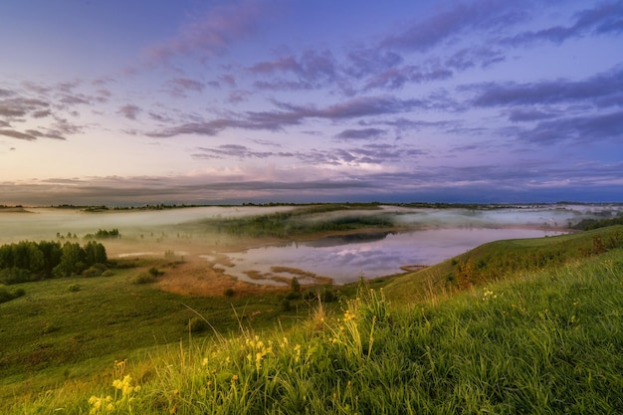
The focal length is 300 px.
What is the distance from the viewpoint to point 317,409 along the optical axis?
9.99ft

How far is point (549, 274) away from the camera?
8.69 metres

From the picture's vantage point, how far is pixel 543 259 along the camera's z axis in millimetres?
26188

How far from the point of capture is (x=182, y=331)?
237 ft

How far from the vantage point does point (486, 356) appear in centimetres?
367

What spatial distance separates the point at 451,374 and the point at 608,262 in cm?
904

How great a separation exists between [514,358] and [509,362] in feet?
0.95

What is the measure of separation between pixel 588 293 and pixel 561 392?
3.91 metres

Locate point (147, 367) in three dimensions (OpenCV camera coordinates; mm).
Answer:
(-3771, 3691, 6953)

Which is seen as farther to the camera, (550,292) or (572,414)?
(550,292)

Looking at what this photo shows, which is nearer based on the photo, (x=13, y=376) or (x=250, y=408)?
(x=250, y=408)

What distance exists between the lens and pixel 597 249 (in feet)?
52.0

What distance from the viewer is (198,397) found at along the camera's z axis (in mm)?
3416

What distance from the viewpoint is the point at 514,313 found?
5.20m

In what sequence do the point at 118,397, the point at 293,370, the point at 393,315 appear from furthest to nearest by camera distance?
the point at 393,315 → the point at 118,397 → the point at 293,370

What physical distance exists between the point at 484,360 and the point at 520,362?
388mm

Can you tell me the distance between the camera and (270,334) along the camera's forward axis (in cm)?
649

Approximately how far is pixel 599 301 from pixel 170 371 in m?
6.93

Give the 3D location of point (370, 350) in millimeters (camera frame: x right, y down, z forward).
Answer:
(834, 2018, 4250)

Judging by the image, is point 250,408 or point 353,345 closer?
point 250,408

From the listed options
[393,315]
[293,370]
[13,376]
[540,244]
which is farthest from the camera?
[13,376]

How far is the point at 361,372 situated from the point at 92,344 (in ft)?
278

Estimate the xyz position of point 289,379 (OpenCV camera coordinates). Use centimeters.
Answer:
(-26, 202, 353)
